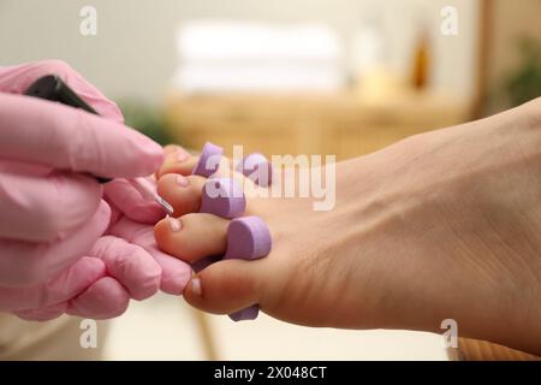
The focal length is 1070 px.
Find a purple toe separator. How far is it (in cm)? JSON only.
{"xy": [233, 207], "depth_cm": 46.4}
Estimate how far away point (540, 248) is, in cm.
45.0
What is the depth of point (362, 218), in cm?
47.6
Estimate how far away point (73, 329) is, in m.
0.542
